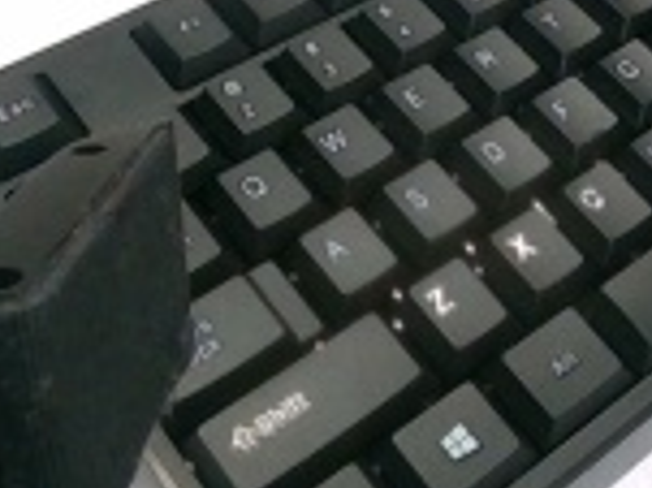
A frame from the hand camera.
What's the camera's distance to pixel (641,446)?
0.17m from the camera.
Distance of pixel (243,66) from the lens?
Its depth is about 0.19m.
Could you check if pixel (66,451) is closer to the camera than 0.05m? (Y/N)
N.
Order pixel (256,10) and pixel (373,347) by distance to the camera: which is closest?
Pixel (373,347) is the nearer one.
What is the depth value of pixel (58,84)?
I'd say 0.19m.
